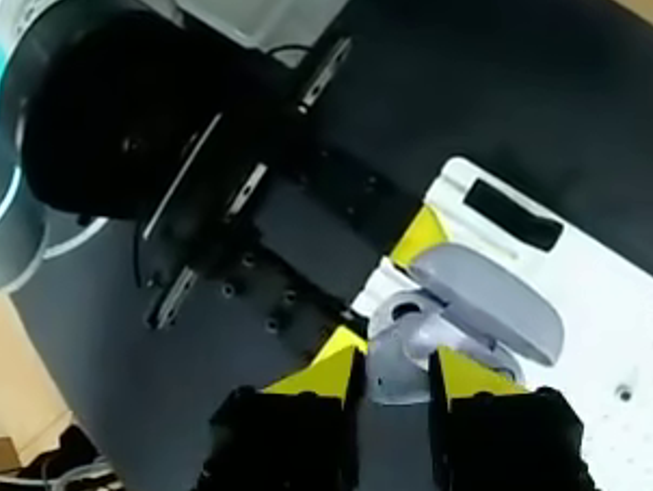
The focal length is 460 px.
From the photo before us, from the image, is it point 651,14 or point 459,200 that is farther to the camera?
point 651,14

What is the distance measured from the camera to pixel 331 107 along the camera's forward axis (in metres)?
0.365

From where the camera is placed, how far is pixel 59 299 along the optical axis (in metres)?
0.485

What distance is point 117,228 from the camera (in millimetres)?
445

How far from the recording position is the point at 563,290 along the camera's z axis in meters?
0.281

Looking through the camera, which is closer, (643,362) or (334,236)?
(643,362)

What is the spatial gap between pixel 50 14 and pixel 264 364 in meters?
0.311

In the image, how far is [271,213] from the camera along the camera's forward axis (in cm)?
37.5

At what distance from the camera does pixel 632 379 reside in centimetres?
25.6

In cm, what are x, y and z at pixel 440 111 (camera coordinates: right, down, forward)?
(8.5, -10.2, 33.0)

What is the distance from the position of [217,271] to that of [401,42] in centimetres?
27.4

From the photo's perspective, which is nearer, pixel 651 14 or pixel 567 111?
pixel 567 111

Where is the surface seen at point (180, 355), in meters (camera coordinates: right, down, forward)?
(-0.137, 0.103, 0.403)

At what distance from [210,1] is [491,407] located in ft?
1.600

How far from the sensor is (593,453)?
262 millimetres

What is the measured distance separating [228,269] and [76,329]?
0.410 meters

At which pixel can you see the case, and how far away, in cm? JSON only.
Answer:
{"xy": [485, 293], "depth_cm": 11.4}

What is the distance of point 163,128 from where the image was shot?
13.8cm
